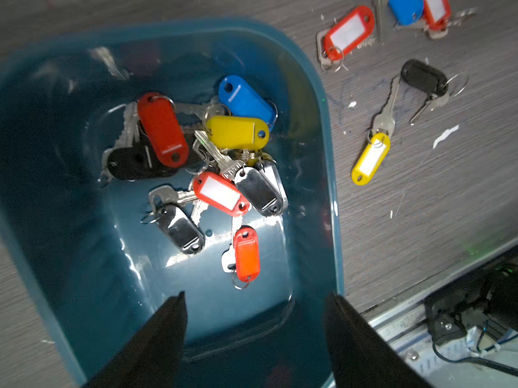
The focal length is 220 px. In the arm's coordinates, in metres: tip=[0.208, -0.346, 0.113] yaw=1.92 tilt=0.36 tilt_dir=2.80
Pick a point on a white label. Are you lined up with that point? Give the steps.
White label: at (350, 31)
Going straight down, the gripper lands at: (224, 228)
Error right in the image ≈ 0.104 m
Error up in the image ≈ 0.149 m
Image right, in the arm's axes = (cos(yaw), sin(yaw)) = (cos(1.92), sin(1.92)) = (-0.342, 0.940)
Image up, in the arm's axes = (-sin(yaw), cos(yaw)) = (-0.940, -0.342)
Move = error right × image right + error up × image up = 0.104 × (-0.342, 0.940) + 0.149 × (-0.940, -0.342) = (-0.176, 0.047) m
Target = tip + move = (0.208, -0.346) + (-0.176, 0.047) = (0.032, -0.299) m
Length of the move = √((-0.176)² + 0.047²) = 0.182 m
Lined up (within 0.02 m)? 0.182 ≥ 0.02, so no
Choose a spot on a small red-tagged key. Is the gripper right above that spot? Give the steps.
Small red-tagged key: at (155, 111)
Going straight down, the gripper lands at: (224, 228)
Error right in the image ≈ -0.045 m
Error up in the image ≈ 0.087 m
Image right, in the arm's axes = (cos(yaw), sin(yaw)) = (cos(1.92), sin(1.92)) = (-0.342, 0.940)
Image up, in the arm's axes = (-sin(yaw), cos(yaw)) = (-0.940, -0.342)
Move = error right × image right + error up × image up = -0.045 × (-0.342, 0.940) + 0.087 × (-0.940, -0.342) = (-0.066, -0.072) m
Target = tip + move = (0.208, -0.346) + (-0.066, -0.072) = (0.142, -0.418) m
Length of the move = √((-0.066)² + (-0.072)²) = 0.098 m
Lined up (within 0.02 m)? 0.098 ≥ 0.02, so no
